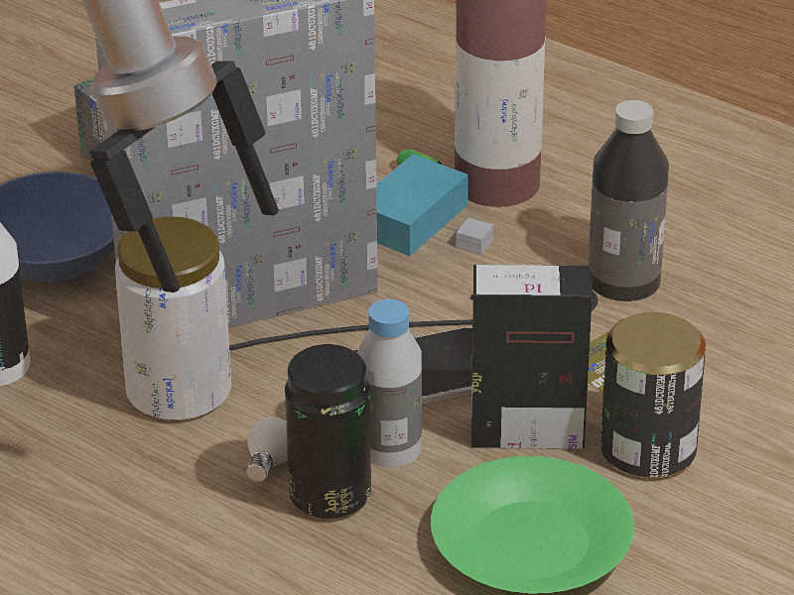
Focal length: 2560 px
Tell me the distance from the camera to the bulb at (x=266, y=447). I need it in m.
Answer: 1.94 m
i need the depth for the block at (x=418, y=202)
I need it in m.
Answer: 2.19 m
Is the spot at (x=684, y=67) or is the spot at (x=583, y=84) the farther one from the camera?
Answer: the spot at (x=684, y=67)
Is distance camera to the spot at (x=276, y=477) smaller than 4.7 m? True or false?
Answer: true
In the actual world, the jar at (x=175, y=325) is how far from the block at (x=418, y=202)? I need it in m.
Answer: 0.32 m
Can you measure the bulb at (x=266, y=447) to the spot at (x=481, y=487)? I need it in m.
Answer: 0.17 m
